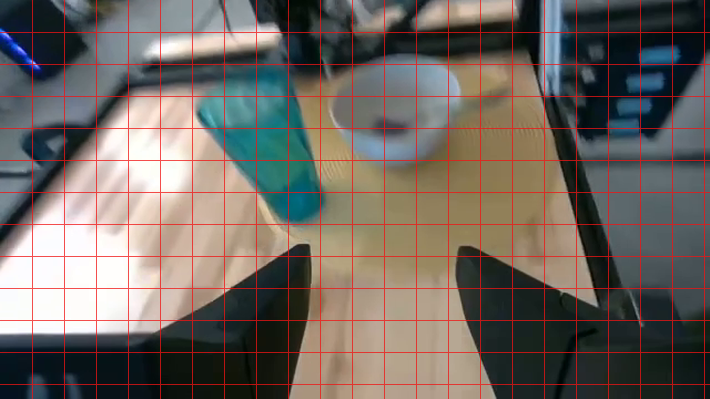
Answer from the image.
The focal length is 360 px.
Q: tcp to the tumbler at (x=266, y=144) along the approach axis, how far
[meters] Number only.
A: 0.216
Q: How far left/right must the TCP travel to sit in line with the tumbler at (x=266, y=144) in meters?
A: 0.091 to the left
